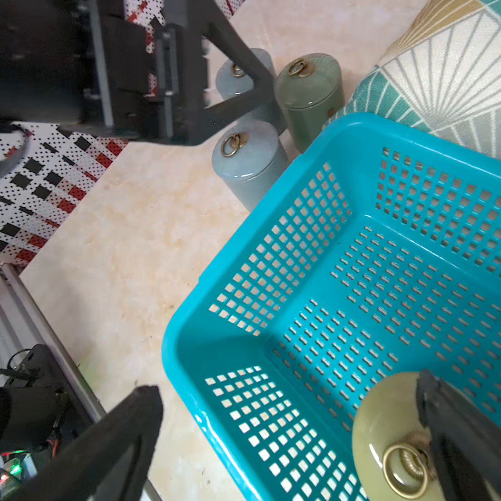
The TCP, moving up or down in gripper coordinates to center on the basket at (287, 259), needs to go 0.048 meters down.
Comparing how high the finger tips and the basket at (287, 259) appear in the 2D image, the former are lower.
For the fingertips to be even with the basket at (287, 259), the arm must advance 0.184 meters.
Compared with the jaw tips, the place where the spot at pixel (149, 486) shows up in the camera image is lower.
